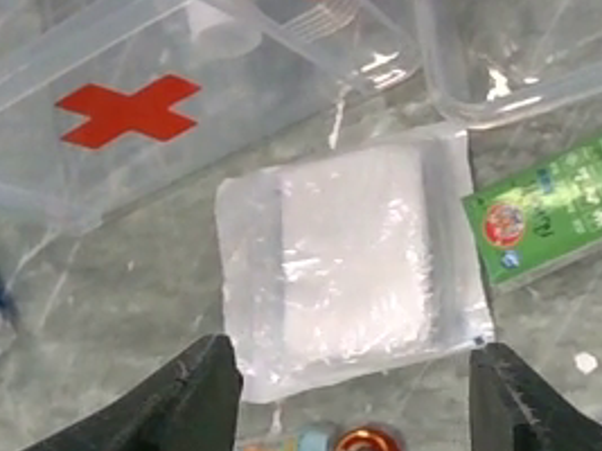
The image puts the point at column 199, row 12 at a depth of 27.7 centimetres.
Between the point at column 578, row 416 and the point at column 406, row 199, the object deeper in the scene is the point at column 406, row 199.
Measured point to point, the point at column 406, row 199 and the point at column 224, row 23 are 9.1 centimetres apart.
